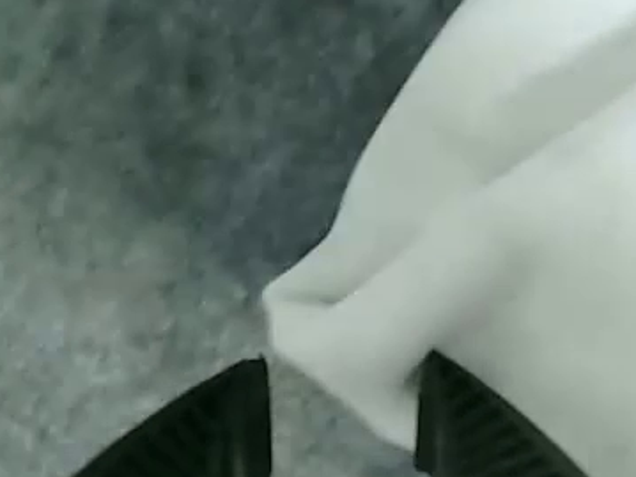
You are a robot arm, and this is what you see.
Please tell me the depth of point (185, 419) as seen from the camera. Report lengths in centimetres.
11.4 centimetres

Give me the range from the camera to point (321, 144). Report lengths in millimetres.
137 millimetres

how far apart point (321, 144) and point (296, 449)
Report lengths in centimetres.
5.8 centimetres

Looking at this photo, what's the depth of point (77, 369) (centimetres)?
15.4 centimetres

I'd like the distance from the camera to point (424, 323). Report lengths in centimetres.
13.0 centimetres

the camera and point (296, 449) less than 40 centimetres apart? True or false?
True

